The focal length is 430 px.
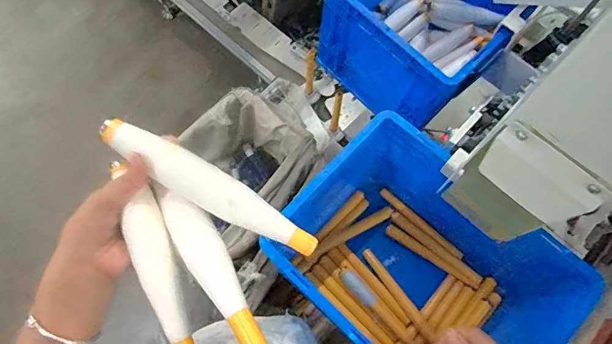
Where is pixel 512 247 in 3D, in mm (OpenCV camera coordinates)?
(360, 132, 753)

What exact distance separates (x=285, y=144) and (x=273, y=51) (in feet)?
1.20

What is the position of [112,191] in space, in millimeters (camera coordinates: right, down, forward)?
(-161, 16, 359)

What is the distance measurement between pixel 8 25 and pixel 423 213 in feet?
5.88

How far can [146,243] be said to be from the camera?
377mm

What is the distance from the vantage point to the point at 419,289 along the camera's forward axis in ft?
2.70

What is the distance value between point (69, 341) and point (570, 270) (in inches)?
25.32

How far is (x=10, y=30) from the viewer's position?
1720 mm

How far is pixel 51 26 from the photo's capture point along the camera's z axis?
67.47 inches

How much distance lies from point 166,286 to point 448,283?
605 mm

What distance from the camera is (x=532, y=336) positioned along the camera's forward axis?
63.0 cm

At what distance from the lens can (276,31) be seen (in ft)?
4.54

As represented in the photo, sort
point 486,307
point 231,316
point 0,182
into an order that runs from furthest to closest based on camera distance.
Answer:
1. point 0,182
2. point 486,307
3. point 231,316

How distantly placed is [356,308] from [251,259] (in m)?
0.36

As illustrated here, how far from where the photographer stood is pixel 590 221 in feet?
3.57

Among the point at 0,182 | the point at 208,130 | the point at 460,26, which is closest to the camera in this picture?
the point at 460,26

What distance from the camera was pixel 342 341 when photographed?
136.9 cm

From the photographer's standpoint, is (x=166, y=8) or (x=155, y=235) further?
(x=166, y=8)

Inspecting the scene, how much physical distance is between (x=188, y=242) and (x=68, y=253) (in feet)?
0.32

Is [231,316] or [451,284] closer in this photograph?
[231,316]

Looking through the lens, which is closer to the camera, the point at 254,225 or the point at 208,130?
the point at 254,225

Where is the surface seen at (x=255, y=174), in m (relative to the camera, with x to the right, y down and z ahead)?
(-0.157, 0.007, 1.349)

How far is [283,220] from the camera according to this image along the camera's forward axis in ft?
1.22
